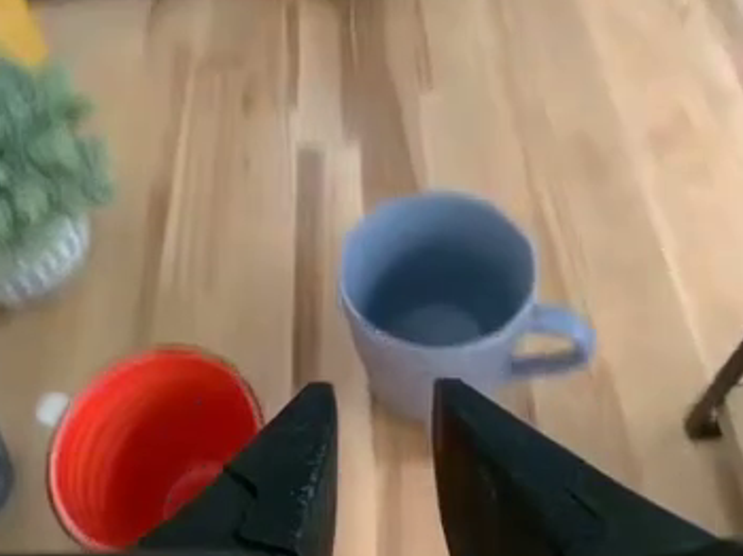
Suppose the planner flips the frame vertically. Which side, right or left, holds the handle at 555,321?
Right.

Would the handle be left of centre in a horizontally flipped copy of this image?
Yes.

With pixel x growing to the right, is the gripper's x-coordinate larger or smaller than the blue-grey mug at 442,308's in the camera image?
Smaller.

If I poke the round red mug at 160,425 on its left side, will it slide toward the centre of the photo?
Yes.

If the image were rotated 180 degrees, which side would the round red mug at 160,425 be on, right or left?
Right.

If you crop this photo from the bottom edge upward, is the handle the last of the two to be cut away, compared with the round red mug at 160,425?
Yes.

